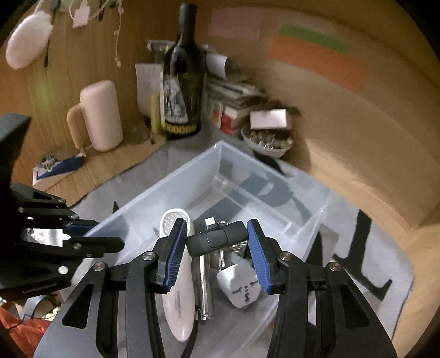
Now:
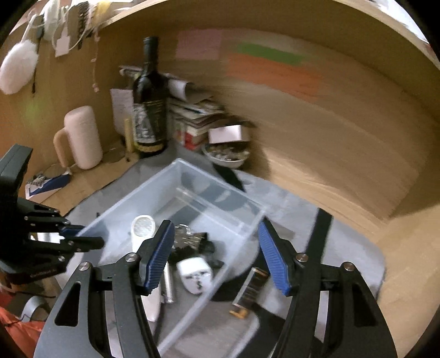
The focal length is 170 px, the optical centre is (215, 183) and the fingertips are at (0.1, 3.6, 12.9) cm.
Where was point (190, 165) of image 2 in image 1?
[236, 150]
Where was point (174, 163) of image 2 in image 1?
[216, 146]
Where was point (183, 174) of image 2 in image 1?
[221, 160]
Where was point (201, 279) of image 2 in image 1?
[249, 291]
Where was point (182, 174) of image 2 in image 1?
[220, 160]
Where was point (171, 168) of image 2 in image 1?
[212, 152]
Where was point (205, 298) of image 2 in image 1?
[266, 317]
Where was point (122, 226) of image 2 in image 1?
[146, 221]
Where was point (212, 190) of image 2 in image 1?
[254, 181]
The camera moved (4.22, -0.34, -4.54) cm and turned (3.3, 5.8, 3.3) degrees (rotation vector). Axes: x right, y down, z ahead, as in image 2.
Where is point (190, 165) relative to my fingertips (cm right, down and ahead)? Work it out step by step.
In image 1: (236, 150)
Lens distortion: small
Corrected for the turn = (236, 150) rotated by (-3.3, -5.8, -3.3) degrees = (217, 160)
Shift in x = 217 − 190 = 27 px
Pixels from centre = 217 − 215 = 2 px
Depth = (focal length × move right − pixels from centre × move ahead) / shift = (170 × 4.22 − 2 × (-4.54)) / 27 = (717.4 − (-9.08)) / 27 = 726.48 / 27 = 26.9 cm
Right of the camera = (x − centre x) × depth / focal length = (190 − 215) × 26.9 / 170 = -4.0 cm
Down from the camera = (y − centre y) × depth / focal length = (165 − 183) × 26.9 / 170 = -2.8 cm
Offset = (right, down, depth) − fingertips = (-4.0, -2.8, 26.9) − (0.1, 3.6, 12.9) = (-4.1, -6.4, 14.0) cm
Would the fingertips close on that exact spot? no
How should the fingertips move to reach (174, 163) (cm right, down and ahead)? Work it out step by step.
In image 1: (216, 146)
Lens distortion: small
Corrected for the turn = (216, 146) rotated by (-3.3, -5.8, -3.3) degrees = (197, 156)
Shift in x = 197 − 174 = 23 px
Pixels from centre = 197 − 215 = -18 px
Depth = (focal length × move right − pixels from centre × move ahead) / shift = (170 × 4.22 − (-18) × (-4.54)) / 23 = (717.4 − 81.72) / 23 = 635.68 / 23 = 27.6 cm
Right of the camera ≈ -6.9 cm
Down from the camera ≈ -3.2 cm
Offset = (right, down, depth) − fingertips = (-6.9, -3.2, 27.6) − (0.1, 3.6, 12.9) = (-7.0, -6.8, 14.7) cm
Would the fingertips close on that exact spot? no
